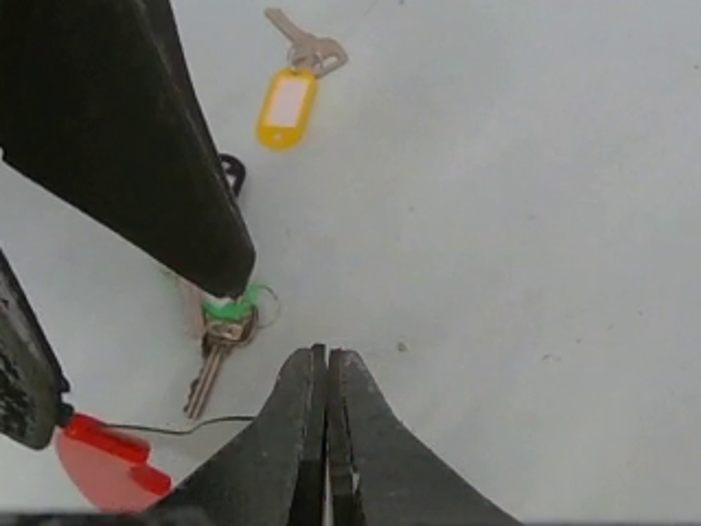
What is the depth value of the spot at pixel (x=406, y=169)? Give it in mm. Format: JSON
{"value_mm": 385}
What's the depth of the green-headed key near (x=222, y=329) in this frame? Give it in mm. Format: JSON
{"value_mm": 336}
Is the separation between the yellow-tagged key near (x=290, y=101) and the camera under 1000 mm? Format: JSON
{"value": true}
